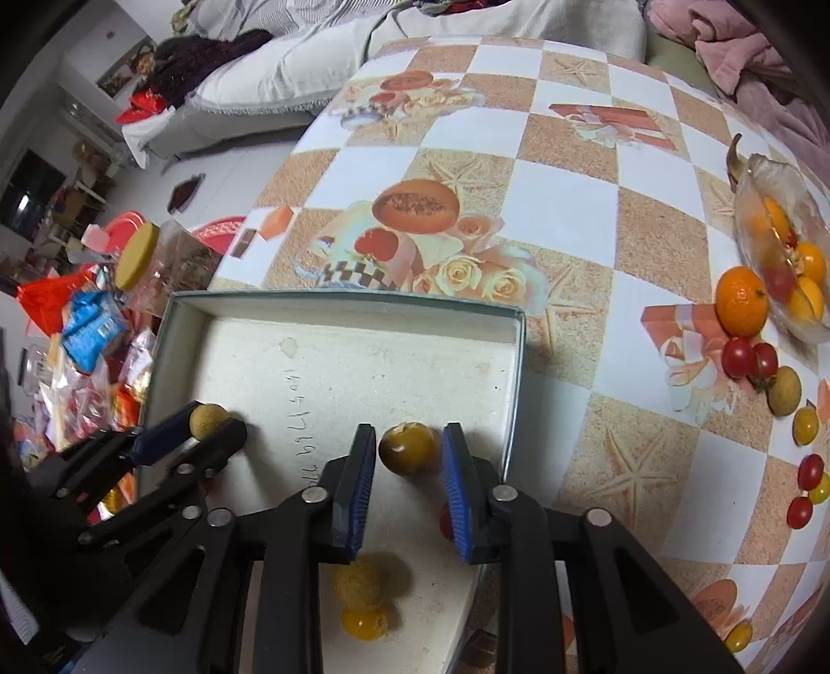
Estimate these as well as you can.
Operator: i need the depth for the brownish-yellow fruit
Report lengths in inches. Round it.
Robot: 4
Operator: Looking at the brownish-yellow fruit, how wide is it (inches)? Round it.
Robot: 1
